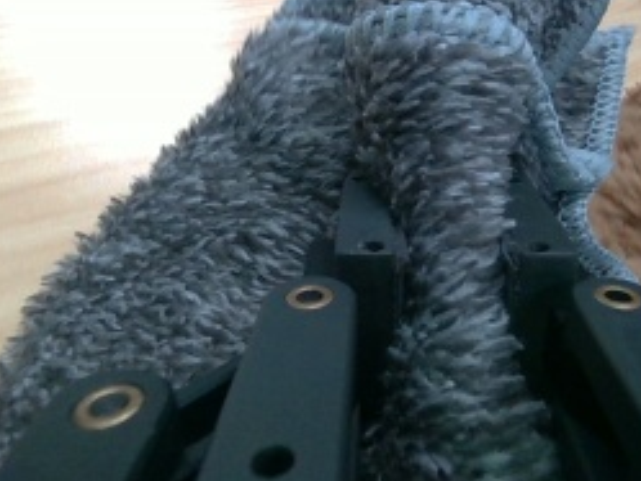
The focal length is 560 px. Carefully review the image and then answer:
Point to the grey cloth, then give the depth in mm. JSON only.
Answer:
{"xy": [238, 212], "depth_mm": 110}

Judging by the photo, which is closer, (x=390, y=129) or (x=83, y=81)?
(x=390, y=129)

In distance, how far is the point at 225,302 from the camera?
104 millimetres

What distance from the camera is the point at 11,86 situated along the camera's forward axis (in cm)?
26.4

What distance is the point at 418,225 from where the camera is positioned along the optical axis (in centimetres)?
8.9

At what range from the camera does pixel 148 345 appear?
0.330ft

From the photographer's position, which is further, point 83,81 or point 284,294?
point 83,81

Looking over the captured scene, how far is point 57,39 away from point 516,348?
286mm

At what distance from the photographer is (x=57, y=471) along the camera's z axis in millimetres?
56

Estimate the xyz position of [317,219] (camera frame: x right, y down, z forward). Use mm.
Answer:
(0, -4, 108)

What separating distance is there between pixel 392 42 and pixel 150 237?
0.185ft

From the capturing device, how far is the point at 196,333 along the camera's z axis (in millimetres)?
102

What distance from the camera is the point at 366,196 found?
0.098 metres

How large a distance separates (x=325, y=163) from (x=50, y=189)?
15.9 cm

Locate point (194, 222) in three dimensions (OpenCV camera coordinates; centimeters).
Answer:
(-2.3, -0.3, 10.9)

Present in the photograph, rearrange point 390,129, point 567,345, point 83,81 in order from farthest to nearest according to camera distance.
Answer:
point 83,81, point 390,129, point 567,345

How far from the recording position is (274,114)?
0.386ft
